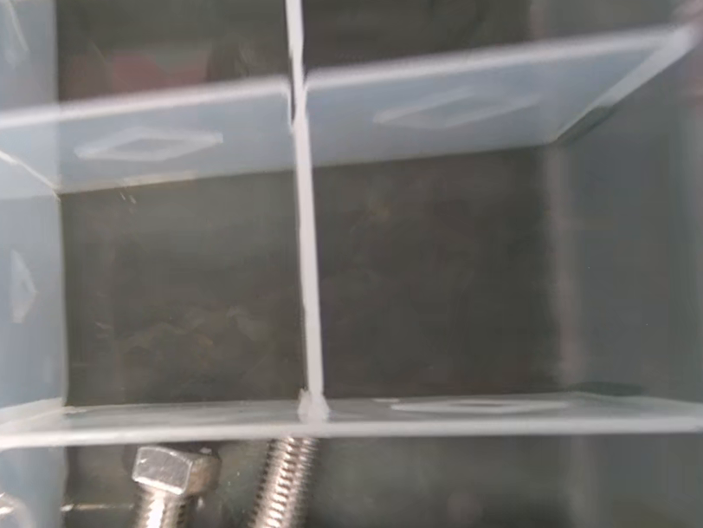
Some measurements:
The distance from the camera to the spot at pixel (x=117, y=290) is 6.5 in.
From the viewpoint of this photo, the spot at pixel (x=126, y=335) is 6.4 in away.
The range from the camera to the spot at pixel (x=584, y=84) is 5.7 in.
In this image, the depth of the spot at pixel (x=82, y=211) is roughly 6.5 in.
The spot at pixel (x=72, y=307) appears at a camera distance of 6.4 in.
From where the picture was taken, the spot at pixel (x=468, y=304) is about 6.9 in away.
